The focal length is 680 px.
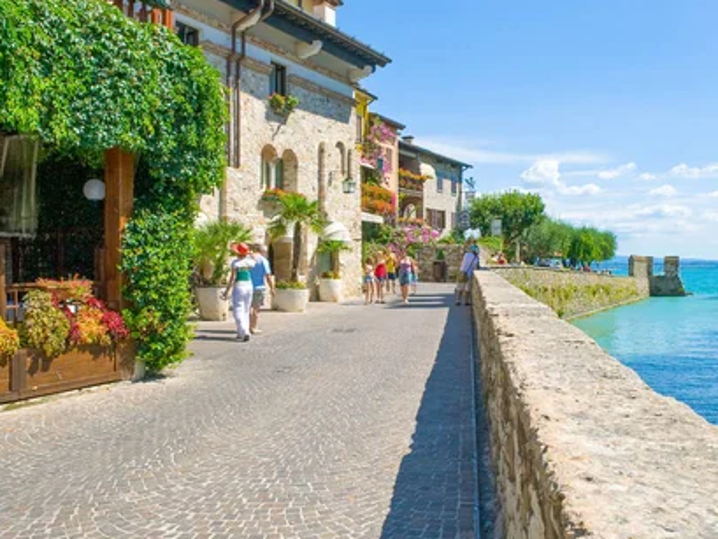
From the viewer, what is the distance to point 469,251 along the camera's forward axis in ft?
68.0

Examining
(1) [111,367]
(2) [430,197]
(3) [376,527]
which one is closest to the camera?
(3) [376,527]

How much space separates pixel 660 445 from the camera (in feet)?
7.16

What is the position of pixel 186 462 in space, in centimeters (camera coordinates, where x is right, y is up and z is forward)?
(-139, -157, 557)

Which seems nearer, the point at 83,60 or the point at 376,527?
the point at 376,527

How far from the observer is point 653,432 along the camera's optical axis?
2339mm

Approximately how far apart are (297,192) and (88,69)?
1428 centimetres

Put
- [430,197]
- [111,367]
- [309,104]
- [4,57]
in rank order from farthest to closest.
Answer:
1. [430,197]
2. [309,104]
3. [111,367]
4. [4,57]

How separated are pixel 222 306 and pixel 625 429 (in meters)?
15.3

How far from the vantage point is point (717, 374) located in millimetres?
17883

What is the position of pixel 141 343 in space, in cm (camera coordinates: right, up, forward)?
(-288, -99, 925)

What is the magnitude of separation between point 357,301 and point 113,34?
16445 mm

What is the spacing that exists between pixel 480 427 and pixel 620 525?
5148mm

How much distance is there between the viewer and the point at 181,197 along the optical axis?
948 centimetres

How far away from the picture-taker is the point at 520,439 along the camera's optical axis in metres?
2.93

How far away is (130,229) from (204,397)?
7.96 feet

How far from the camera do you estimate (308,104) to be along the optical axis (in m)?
22.8

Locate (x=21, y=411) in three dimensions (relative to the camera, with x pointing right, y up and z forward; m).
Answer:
(-3.60, -1.53, 7.51)

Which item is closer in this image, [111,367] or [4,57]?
[4,57]

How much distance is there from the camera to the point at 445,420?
678 cm

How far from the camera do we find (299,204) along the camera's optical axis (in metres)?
20.5

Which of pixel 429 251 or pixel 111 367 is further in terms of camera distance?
pixel 429 251

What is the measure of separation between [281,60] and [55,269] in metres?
12.1
